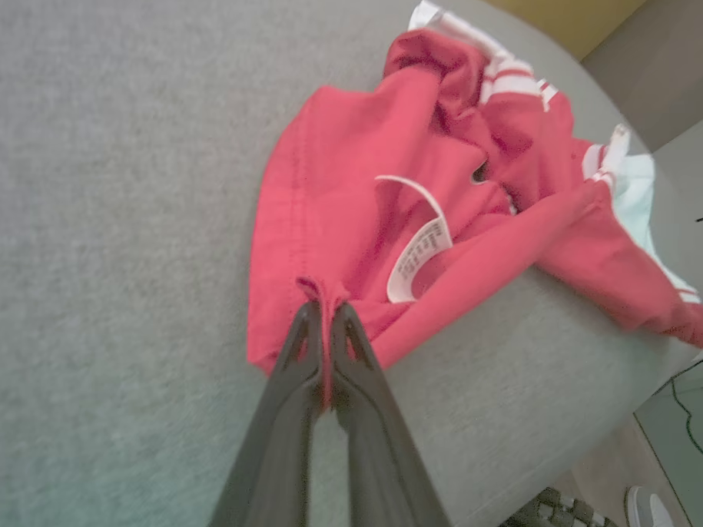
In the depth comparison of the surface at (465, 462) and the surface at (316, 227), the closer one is the surface at (316, 227).
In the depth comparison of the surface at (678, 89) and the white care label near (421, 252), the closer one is the white care label near (421, 252).
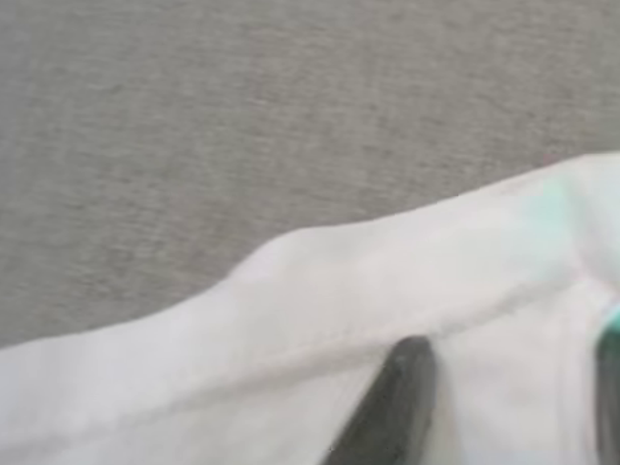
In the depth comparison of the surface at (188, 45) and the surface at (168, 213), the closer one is the surface at (168, 213).
